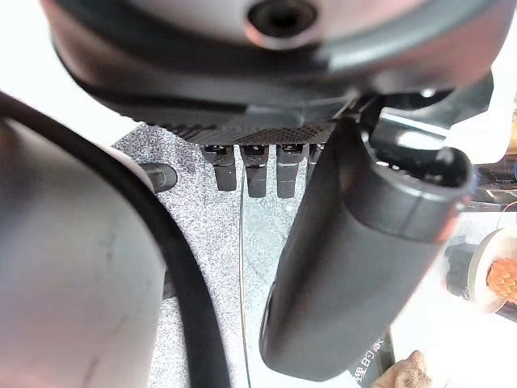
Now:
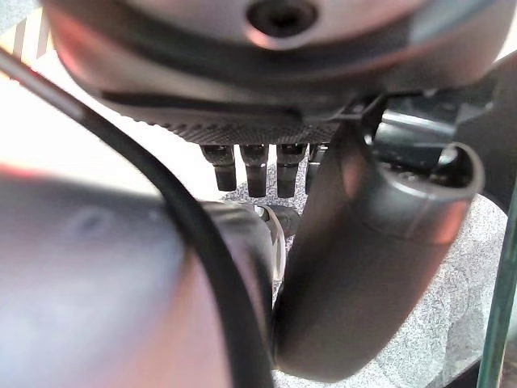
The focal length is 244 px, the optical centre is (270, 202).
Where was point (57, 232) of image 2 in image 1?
out of view
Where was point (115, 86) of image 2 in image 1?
on the gripper
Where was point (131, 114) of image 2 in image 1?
on the gripper
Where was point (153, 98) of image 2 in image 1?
on the gripper
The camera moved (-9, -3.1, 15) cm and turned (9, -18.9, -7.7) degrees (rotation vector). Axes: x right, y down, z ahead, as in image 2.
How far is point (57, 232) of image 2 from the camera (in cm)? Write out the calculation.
Same point in image 1: out of view, so can't triangulate
Depth ~ 6.7 cm
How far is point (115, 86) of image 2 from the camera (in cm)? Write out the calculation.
Same point in image 1: it moves with the camera, so can't triangulate
Depth ~ 5.6 cm
